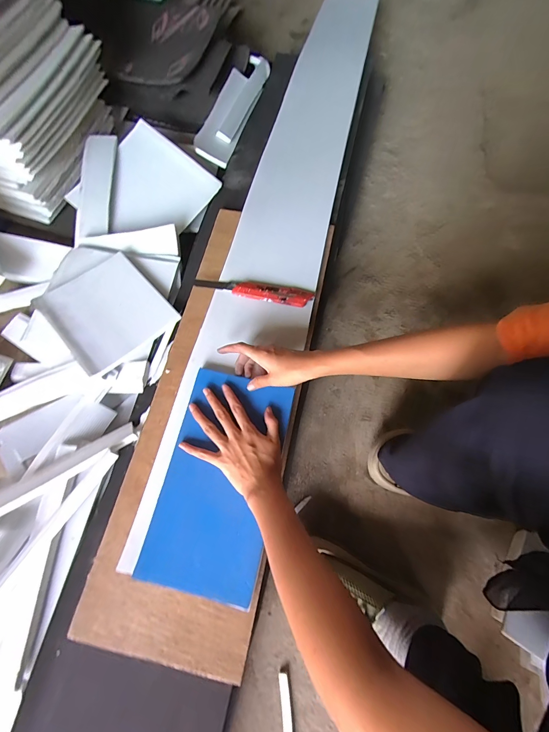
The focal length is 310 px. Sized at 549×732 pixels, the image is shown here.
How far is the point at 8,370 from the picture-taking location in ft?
1.836

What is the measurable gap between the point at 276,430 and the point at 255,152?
23.80 inches

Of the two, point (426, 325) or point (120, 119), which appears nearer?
point (426, 325)

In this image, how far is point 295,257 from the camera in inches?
35.17

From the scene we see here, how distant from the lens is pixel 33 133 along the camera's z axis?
0.577 metres

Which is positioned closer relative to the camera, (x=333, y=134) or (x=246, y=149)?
(x=246, y=149)

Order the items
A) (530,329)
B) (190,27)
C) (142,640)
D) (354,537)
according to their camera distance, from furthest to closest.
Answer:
(190,27) → (354,537) → (142,640) → (530,329)

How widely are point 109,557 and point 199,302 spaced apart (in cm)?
39.8

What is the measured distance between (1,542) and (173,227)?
548 mm

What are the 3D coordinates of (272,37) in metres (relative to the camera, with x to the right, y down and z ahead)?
(-0.006, -1.065, 1.011)

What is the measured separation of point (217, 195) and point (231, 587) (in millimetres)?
656

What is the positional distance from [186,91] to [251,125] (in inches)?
6.49

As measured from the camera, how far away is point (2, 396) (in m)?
0.547

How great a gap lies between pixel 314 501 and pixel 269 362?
0.267 metres

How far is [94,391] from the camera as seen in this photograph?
512 mm

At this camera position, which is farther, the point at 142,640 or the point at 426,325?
the point at 426,325

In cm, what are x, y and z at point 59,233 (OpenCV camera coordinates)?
(-43.9, -27.1, 63.5)

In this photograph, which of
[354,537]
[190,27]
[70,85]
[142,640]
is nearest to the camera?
[142,640]

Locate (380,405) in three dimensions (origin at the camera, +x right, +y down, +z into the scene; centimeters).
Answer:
(19.2, 7.3, 56.6)

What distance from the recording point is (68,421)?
50.0 cm

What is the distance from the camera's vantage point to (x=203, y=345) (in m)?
0.503

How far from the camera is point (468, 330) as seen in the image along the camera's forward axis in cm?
33.0

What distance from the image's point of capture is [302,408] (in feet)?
1.853
